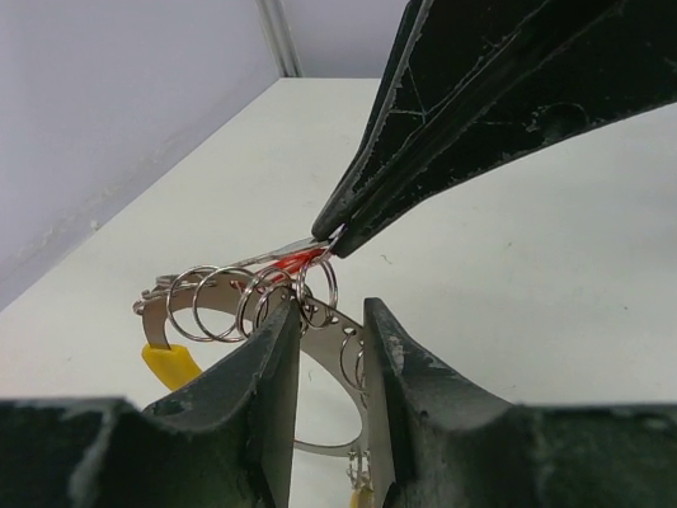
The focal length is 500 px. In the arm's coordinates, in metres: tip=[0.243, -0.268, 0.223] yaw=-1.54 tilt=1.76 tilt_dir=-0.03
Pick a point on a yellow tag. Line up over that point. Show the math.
Yellow tag: pixel (161, 358)
Where the gripper would land: (352, 363)
Gap right in the picture ~ -0.064 m
Gap up in the picture ~ 0.004 m
Picture right, in the arm's axes = (cos(yaw), sin(yaw)) = (cos(-1.54), sin(-1.54)) = (0.031, -1.000)
Picture up, in the arm's axes = (-sin(yaw), cos(yaw)) = (1.000, 0.031)
Move = gap right * picture right + gap up * picture up = -0.064 * (0.031, -1.000) + 0.004 * (1.000, 0.031) = (0.002, 0.064) m
Target = tip + move = (0.243, -0.268) + (0.002, 0.064) = (0.245, -0.204) m
Distance to move = sqrt(0.002**2 + 0.064**2) = 0.064 m
Lined up to begin with (within 0.02 m)? 0.064 >= 0.02, so no
